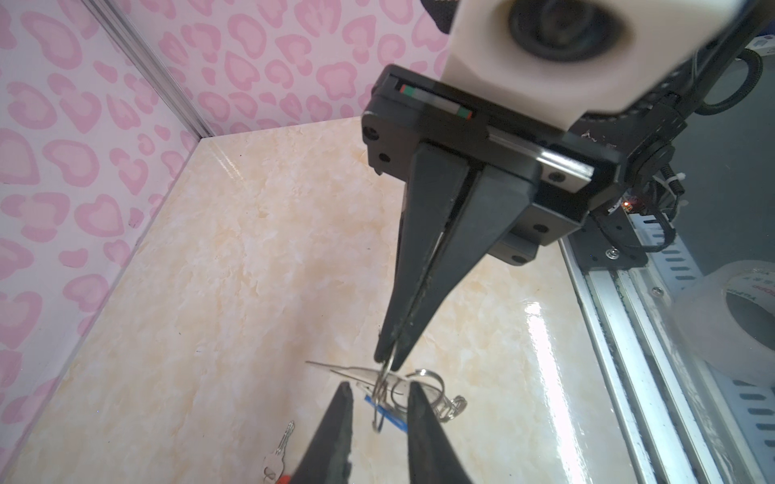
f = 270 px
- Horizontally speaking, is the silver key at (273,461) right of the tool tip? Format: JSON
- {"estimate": false}
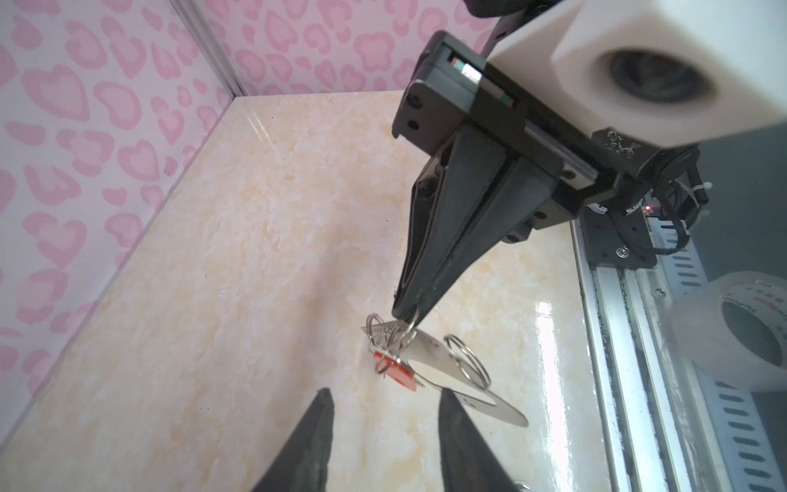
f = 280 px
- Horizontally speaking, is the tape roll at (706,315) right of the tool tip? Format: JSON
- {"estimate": true}
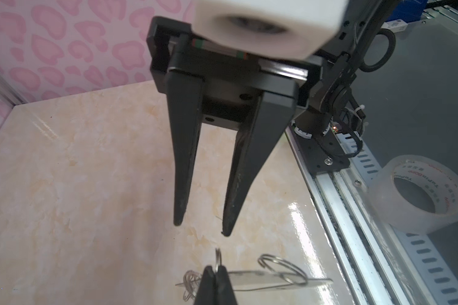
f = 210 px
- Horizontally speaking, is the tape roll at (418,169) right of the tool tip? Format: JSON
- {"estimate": true}
